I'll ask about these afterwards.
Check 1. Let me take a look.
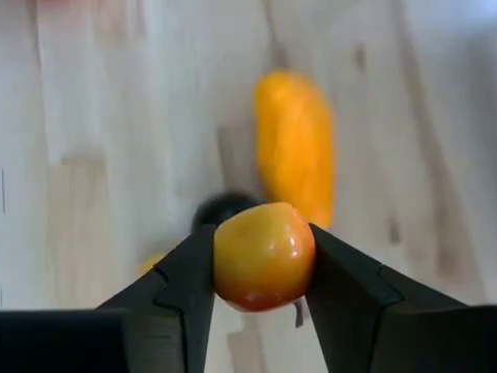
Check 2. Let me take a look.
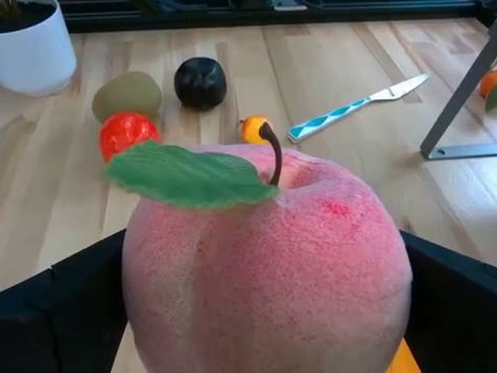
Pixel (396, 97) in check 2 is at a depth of 0.405 m.
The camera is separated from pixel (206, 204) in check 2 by 0.072 m.
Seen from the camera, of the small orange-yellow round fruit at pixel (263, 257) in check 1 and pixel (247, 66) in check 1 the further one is pixel (247, 66) in check 1.
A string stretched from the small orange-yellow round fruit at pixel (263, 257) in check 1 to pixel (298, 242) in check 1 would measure 0.010 m.
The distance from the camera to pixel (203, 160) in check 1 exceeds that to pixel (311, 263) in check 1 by 0.172 m.
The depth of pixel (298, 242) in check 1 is 0.088 m.
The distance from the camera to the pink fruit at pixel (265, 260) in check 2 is 0.068 m.
